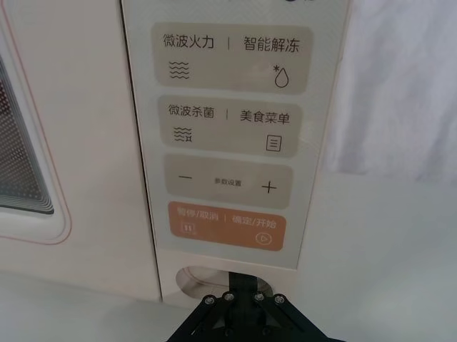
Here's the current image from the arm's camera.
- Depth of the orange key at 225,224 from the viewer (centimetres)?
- 14.1 cm or so.
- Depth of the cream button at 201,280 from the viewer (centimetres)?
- 16.7 cm or so.
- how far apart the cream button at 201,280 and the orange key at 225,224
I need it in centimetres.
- About 4.9 cm.
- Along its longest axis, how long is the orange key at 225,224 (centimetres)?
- I make the orange key at 225,224 about 5.9 cm.
